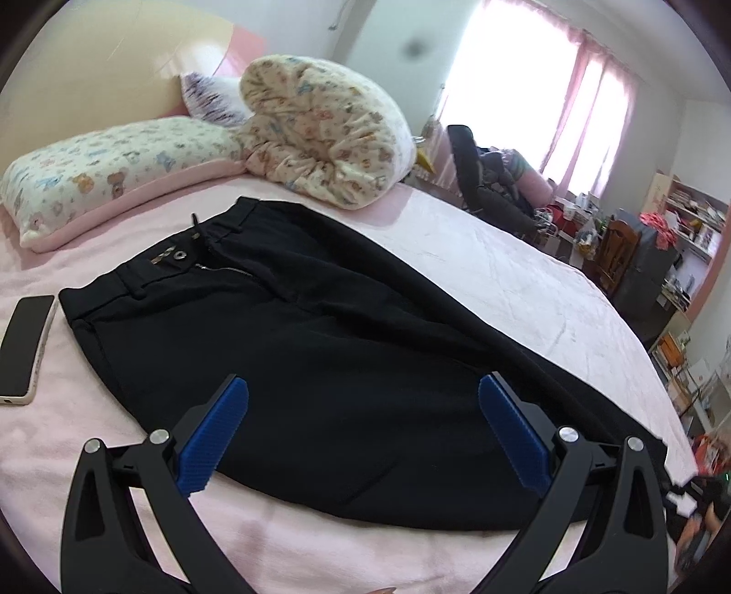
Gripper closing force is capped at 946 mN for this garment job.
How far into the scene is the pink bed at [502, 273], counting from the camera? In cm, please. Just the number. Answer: 67.8
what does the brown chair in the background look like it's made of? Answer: It looks like it's made of wood.
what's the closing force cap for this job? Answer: The closing force is capped at 946 mN.
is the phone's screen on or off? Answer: Off, the screen is dark
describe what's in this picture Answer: A pair of black pants is laid out on a pink bed with a phone, pillows and a rolled-up patterned quilt, in front of the gripper's two blue-padded fingers, with a curtained window and a cluttered room behind.
